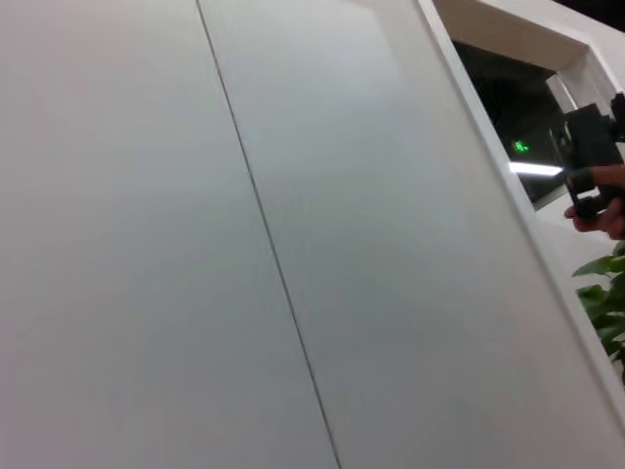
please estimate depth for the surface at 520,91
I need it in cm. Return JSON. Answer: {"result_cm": 630.0}
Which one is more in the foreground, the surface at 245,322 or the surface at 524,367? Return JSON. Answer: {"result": "surface at 245,322"}
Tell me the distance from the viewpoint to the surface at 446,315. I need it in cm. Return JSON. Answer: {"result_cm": 96.0}
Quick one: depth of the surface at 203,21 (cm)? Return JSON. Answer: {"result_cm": 90.5}
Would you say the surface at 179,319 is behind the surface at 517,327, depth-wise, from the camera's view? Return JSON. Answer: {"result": false}
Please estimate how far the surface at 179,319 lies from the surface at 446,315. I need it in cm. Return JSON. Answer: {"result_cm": 47.2}
